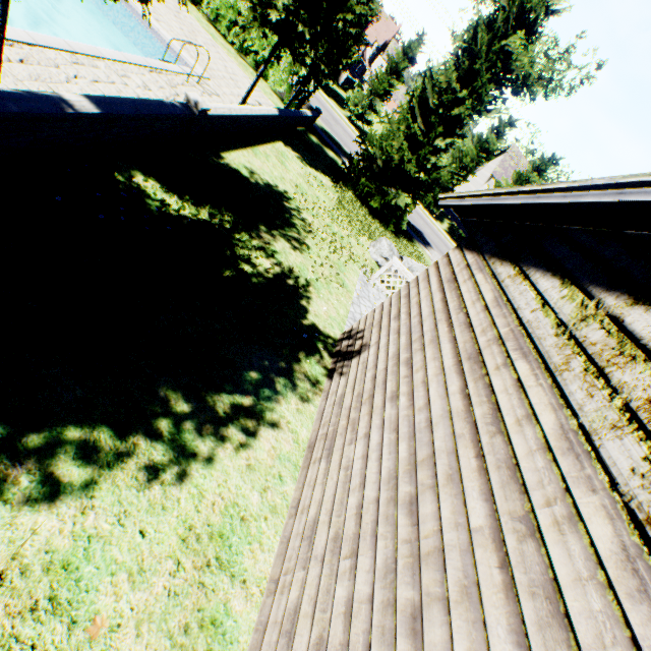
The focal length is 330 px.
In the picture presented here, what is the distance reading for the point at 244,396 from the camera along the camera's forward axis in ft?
16.1

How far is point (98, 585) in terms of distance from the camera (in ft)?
9.04

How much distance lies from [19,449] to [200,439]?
5.52 ft

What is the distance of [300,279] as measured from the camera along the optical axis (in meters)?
8.08

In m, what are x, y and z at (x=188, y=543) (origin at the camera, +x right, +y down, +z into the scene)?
(-1.42, 2.26, 3.37)

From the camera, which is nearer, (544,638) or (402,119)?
(544,638)

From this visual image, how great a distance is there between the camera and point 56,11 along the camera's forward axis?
10.0 metres

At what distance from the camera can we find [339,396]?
18.2 feet

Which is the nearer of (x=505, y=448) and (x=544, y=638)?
(x=544, y=638)

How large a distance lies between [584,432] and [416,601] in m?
1.68

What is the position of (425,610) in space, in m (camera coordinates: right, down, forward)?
(0.69, 1.96, 2.24)

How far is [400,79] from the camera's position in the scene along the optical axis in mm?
29922

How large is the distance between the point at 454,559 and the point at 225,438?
2.99m

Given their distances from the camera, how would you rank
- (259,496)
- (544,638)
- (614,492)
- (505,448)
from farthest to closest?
(259,496) > (505,448) > (614,492) > (544,638)

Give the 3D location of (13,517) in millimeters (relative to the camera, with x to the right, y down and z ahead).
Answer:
(-2533, 1558, 2645)

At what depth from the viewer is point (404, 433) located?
3.64m

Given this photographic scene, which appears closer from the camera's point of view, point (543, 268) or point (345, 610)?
point (345, 610)

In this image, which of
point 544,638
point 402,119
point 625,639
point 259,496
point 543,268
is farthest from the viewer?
point 402,119

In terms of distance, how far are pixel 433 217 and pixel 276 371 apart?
36576mm

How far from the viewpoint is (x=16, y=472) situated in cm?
280

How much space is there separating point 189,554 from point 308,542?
1234 millimetres

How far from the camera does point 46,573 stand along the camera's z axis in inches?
102

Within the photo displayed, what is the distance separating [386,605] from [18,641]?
8.74 feet
